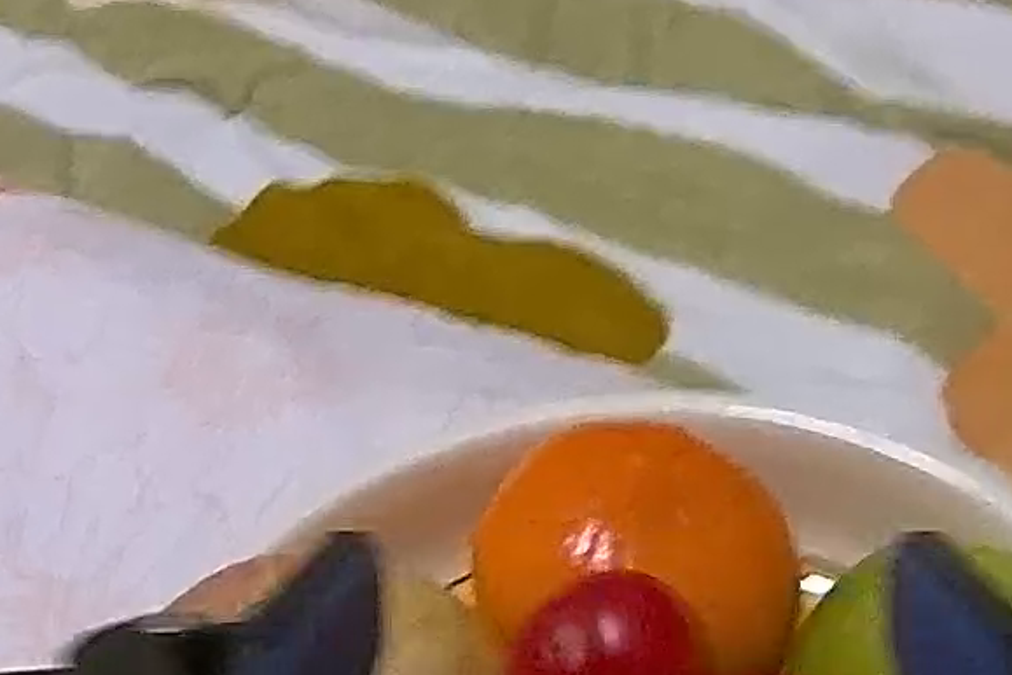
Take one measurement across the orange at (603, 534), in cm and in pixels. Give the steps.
True size: about 5.9 cm
Edge pixels: (478, 516), (802, 565)
Apparent size = sqrt((802 - 478)^2 + (565 - 516)^2) = 328 px
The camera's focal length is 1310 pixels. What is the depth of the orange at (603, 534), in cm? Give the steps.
Depth = focal length * true size / apparent size = 1310 * 5.9 / 328 = 23.6 cm
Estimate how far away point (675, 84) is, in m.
0.720
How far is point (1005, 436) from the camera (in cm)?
53.3
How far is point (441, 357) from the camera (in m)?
0.345
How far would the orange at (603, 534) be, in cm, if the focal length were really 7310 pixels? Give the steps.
Depth = focal length * true size / apparent size = 7310 * 5.9 / 328 = 131.5 cm
